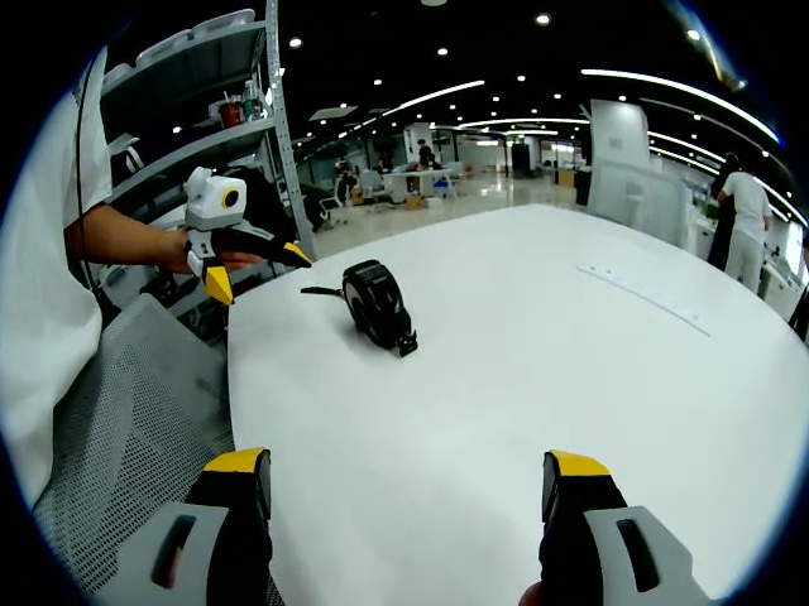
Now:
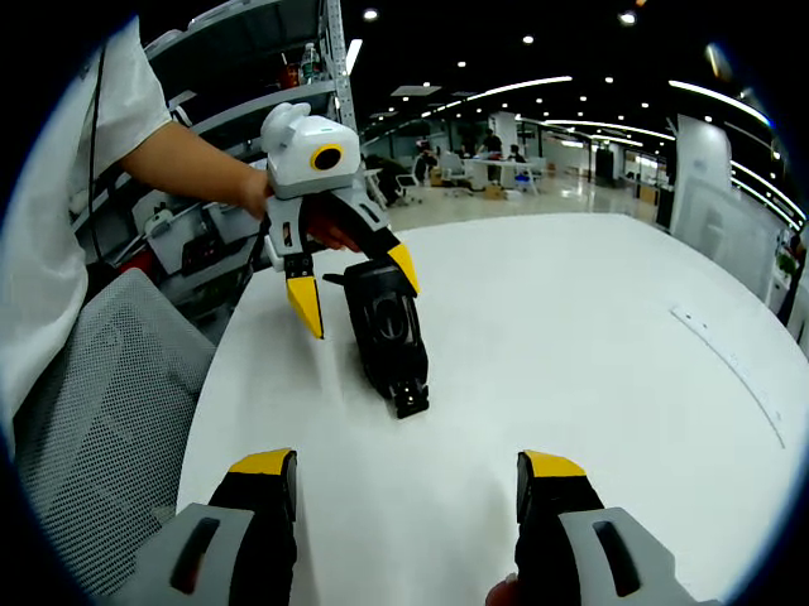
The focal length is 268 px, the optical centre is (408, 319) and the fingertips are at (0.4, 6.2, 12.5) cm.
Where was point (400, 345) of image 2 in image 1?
[393, 312]
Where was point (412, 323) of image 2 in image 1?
[399, 295]
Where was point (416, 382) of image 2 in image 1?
[407, 334]
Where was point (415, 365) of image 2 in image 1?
[404, 323]
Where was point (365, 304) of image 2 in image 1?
[369, 285]
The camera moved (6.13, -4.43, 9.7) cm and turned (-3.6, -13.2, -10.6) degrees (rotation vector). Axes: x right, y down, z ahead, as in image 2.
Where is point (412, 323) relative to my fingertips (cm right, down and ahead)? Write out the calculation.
Same point in image 1: (399, 295)
Lens distortion: small
Corrected for the turn = (399, 295) rotated by (3.6, 13.2, 10.6) degrees = (468, 282)
Shift in x = 468 - 412 = 56 px
Pixels from centre = 468 - 408 = 60 px
Depth = (focal length · move right - pixels from centre · move ahead) / shift = (268 · 6.13 - 60 · 9.7) / 56 = (1642.84 - 582) / 56 = 1060.84 / 56 = 18.9 cm
Right of the camera = (x - centre x) · depth / focal length = (412 - 408) · 18.9 / 268 = 0.3 cm
Down from the camera = (y - centre y) · depth / focal length = (323 - 319) · 18.9 / 268 = 0.3 cm
From the fingertips = (right, down, depth) - fingertips = (0.3, 0.3, 18.9) - (0.4, 6.2, 12.5) = (-0.1, -5.9, 6.4) cm
Between the fingers? no
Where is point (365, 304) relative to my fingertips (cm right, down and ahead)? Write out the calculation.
Same point in image 1: (369, 285)
Lens distortion: small
Corrected for the turn = (369, 285) rotated by (3.6, 13.2, 10.6) degrees = (439, 267)
Shift in x = 439 - 365 = 74 px
Pixels from centre = 439 - 408 = 31 px
Depth = (focal length · move right - pixels from centre · move ahead) / shift = (268 · 6.13 - 31 · 9.7) / 74 = (1642.84 - 300.7) / 74 = 1342.14 / 74 = 18.1 cm
Right of the camera = (x - centre x) · depth / focal length = (365 - 408) · 18.1 / 268 = -2.9 cm
Down from the camera = (y - centre y) · depth / focal length = (304 - 319) · 18.1 / 268 = -1.0 cm
From the fingertips = (right, down, depth) - fingertips = (-2.9, -1.0, 18.1) - (0.4, 6.2, 12.5) = (-3.3, -7.2, 5.6) cm
Between the fingers? no
